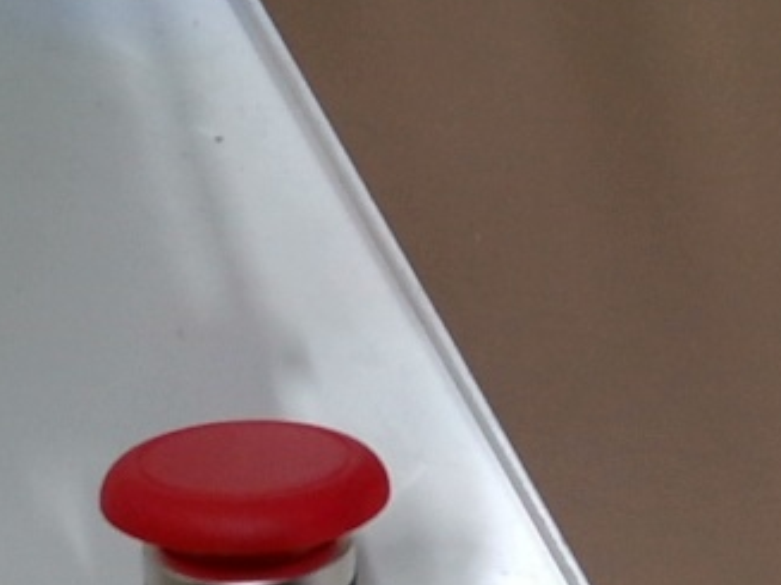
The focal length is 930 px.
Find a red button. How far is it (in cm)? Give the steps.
Position in the image: (254, 488)
Opposite edges: (103, 491), (388, 491)
Apparent size = 388 - 103 = 285 px
Physical size ≈ 4.0 cm
Distance = focal length × physical size / apparent size = 930 × 4.0 / 285 = 13.1 cm
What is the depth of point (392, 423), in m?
0.314
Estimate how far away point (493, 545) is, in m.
0.322
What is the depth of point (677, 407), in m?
0.324
